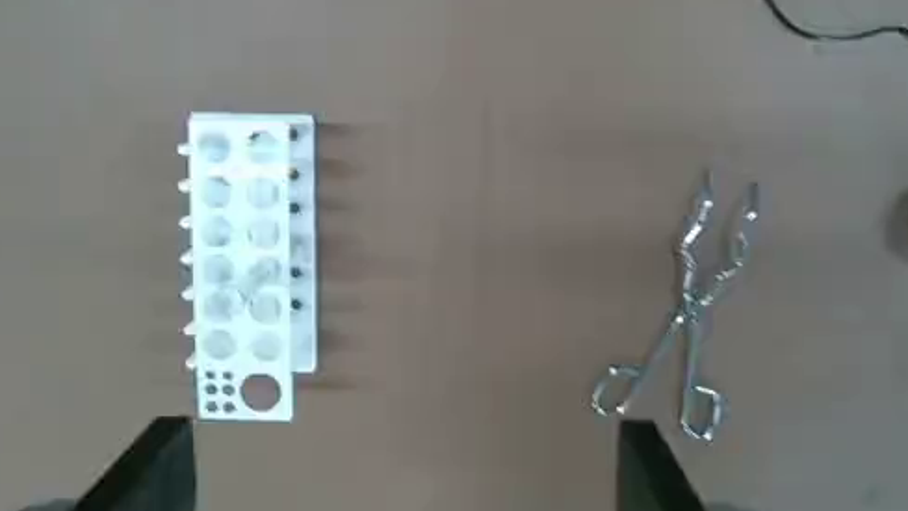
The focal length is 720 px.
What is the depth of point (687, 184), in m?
0.60
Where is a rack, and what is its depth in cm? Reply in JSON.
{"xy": [247, 268], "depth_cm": 51.7}
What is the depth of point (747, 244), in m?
0.60
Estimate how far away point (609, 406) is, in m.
0.63
